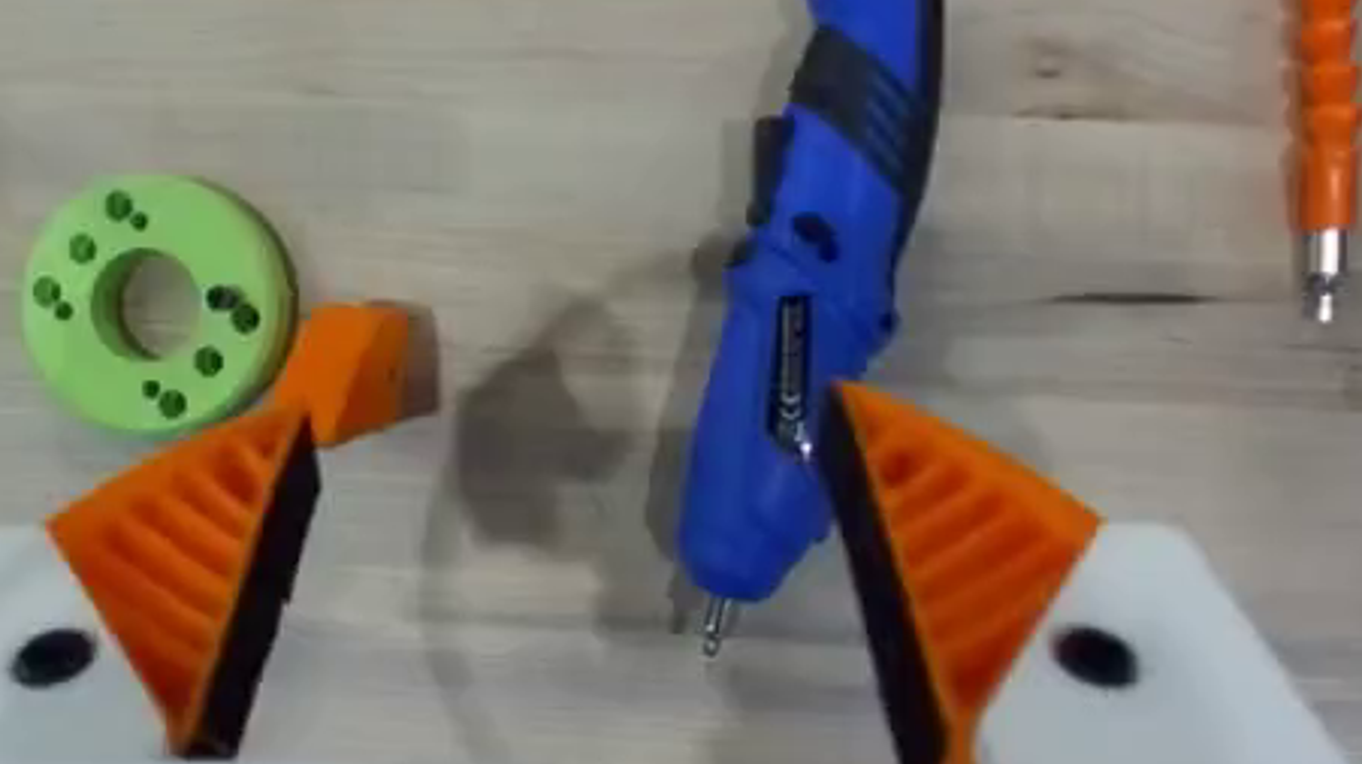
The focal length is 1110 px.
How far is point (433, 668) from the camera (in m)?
0.386
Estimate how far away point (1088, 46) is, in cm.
36.3
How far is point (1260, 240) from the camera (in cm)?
36.0
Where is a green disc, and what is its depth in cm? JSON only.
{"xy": [137, 215], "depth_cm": 37.1}
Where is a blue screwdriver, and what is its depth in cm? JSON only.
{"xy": [847, 143], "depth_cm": 33.3}
